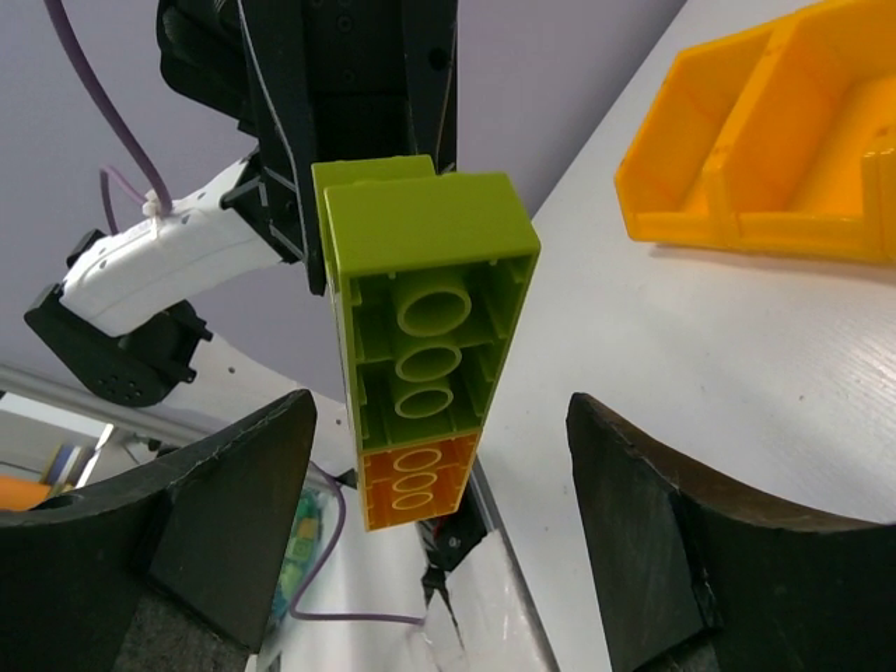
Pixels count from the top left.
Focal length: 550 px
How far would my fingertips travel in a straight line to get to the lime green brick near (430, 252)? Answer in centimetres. About 7.4 cm
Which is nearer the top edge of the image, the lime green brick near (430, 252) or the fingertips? The lime green brick near (430, 252)
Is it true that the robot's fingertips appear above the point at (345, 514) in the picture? Yes
